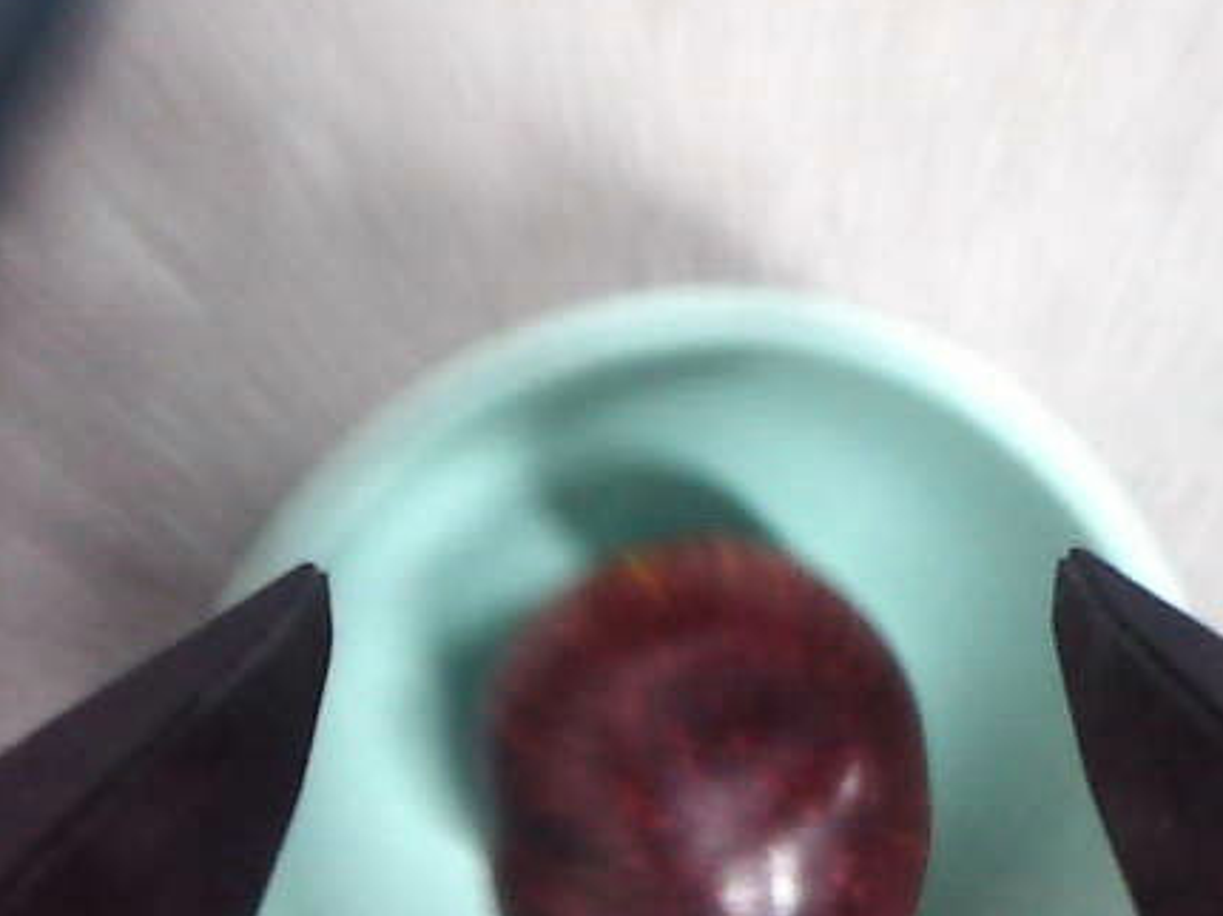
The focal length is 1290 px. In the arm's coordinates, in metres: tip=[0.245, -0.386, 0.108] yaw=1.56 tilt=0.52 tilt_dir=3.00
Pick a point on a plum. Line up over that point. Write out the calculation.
Plum: at (712, 766)
Spot straight below the gripper: (683, 569)
Error right in the picture ≈ 0.002 m
Error up in the picture ≈ -0.022 m
Picture right, in the arm's axes = (cos(yaw), sin(yaw)) = (cos(1.56), sin(1.56)) = (0.011, 1.000)
Picture up, in the arm's axes = (-sin(yaw), cos(yaw)) = (-1.000, 0.011)
Move = error right · picture right + error up · picture up = 0.002 · (0.011, 1.000) + (-0.022) · (-1.000, 0.011) = (0.022, 0.002) m
Goal = tip + move = (0.245, -0.386) + (0.022, 0.002) = (0.267, -0.384) m
Distance to move = √(0.022² + 0.002²) = 0.022 m
Lined up to begin with (within 0.02 m)? 0.022 ≥ 0.02, so no
